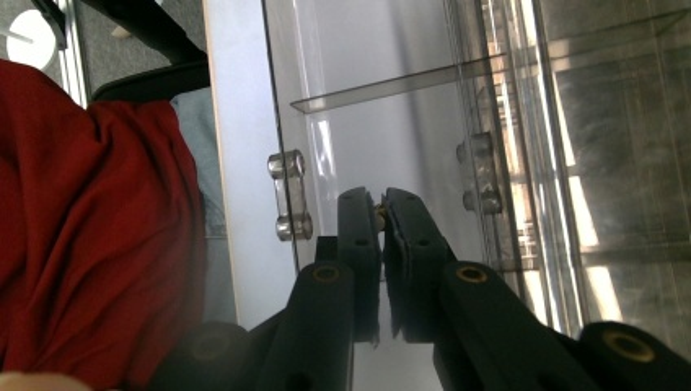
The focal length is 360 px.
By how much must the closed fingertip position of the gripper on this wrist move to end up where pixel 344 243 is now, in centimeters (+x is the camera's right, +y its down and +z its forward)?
(-0.9, 0.4, -3.4)

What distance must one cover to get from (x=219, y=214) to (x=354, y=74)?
220 millimetres

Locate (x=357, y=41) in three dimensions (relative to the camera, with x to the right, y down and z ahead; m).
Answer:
(0.008, -0.094, 0.216)

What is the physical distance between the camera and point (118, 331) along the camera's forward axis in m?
0.327

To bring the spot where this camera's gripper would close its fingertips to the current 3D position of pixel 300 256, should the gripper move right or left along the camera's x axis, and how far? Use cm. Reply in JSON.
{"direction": "left", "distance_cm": 2.6}

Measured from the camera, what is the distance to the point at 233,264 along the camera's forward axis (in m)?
0.241

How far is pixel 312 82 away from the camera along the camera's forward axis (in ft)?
0.735

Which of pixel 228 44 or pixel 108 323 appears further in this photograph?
pixel 108 323

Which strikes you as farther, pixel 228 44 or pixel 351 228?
pixel 228 44

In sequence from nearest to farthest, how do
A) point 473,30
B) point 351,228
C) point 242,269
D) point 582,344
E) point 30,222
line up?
point 582,344, point 351,228, point 473,30, point 242,269, point 30,222

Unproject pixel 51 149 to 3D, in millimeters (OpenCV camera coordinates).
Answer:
(-258, -40, 309)

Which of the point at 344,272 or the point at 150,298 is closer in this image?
the point at 344,272

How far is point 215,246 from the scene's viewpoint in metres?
0.368

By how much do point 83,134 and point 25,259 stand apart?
0.118 meters

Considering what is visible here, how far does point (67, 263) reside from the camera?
300mm

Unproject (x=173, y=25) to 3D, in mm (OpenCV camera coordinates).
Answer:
(-221, -220, 454)

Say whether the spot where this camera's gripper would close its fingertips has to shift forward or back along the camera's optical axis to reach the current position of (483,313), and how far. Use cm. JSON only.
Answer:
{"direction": "back", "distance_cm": 5.3}

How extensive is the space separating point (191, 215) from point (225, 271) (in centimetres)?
6.7

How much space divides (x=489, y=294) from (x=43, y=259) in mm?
359

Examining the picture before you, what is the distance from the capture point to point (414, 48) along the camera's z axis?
0.679 ft

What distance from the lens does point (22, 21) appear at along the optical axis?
1.086 metres

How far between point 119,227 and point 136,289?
5.9 cm

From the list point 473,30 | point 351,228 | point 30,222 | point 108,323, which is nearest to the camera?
point 351,228

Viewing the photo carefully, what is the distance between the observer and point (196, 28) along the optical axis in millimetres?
999

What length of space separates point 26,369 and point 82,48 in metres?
1.132

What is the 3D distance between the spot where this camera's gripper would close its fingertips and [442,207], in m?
0.103

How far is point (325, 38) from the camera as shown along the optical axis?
22.2cm
